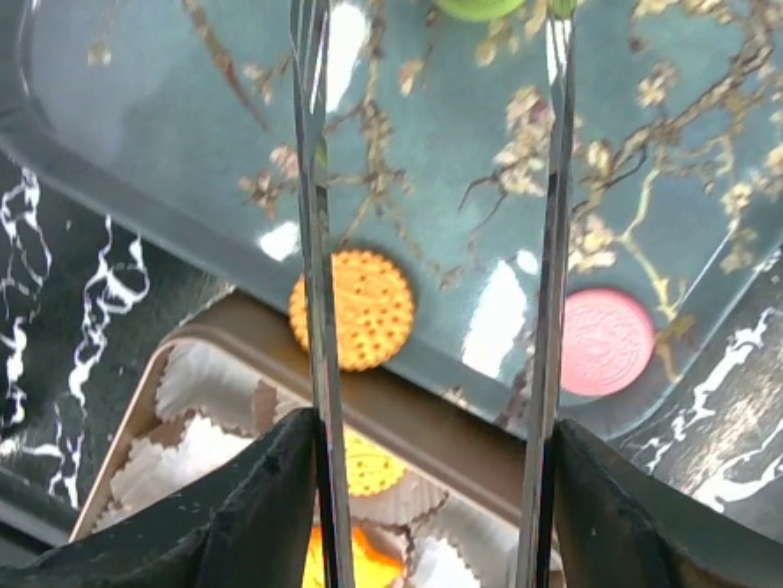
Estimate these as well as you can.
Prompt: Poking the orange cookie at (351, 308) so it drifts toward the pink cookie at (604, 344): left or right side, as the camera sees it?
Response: Left

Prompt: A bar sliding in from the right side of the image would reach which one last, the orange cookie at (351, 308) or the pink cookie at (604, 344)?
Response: The orange cookie

